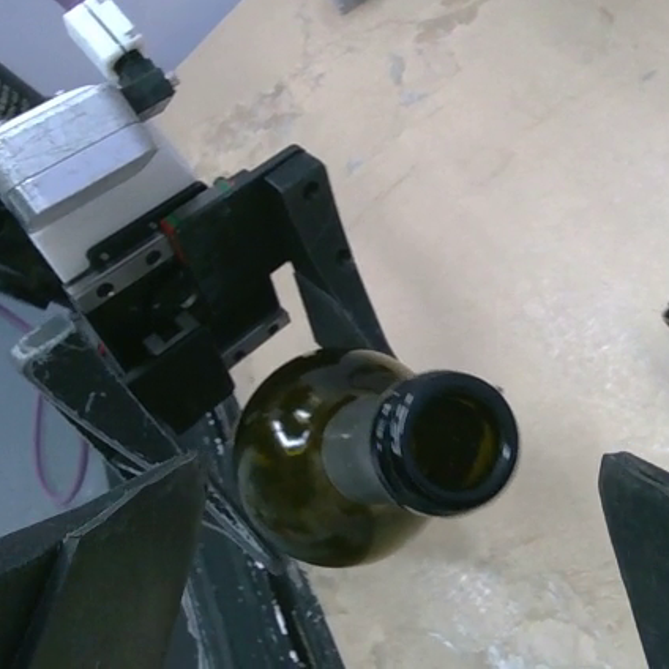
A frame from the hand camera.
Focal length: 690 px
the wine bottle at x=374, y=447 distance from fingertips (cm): 1.3
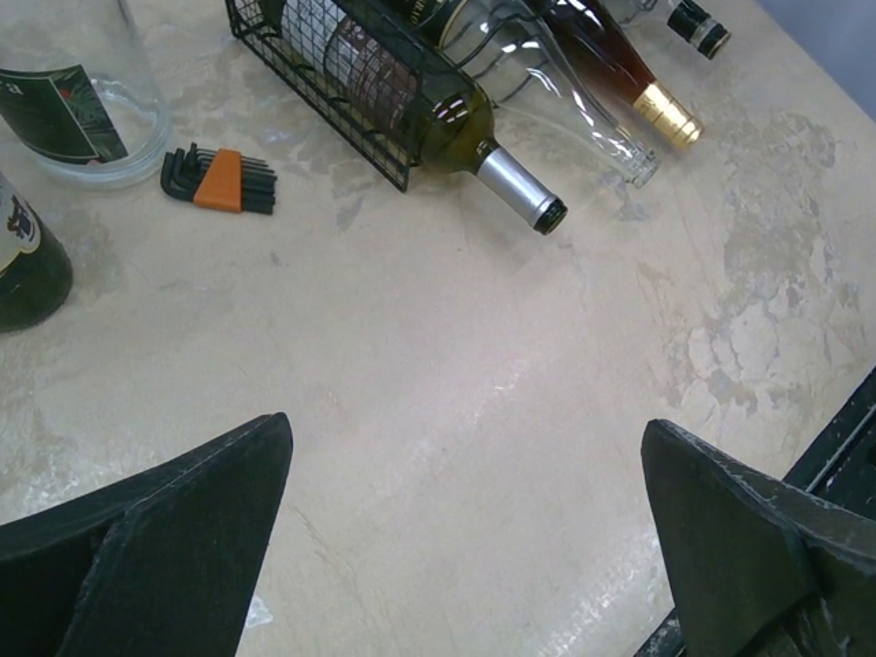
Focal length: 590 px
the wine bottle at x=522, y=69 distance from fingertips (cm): 39.6
